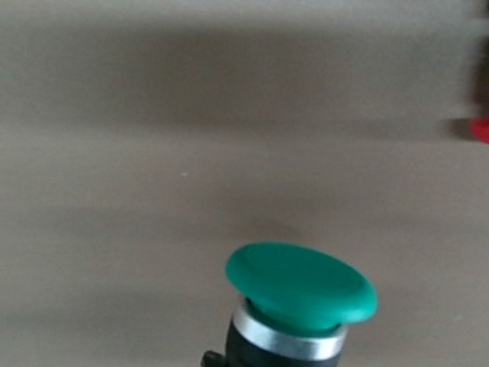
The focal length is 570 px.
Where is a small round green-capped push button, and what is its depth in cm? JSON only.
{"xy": [299, 286], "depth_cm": 14.4}
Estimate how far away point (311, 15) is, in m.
0.172
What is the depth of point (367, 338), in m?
0.213
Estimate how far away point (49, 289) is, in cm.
19.9
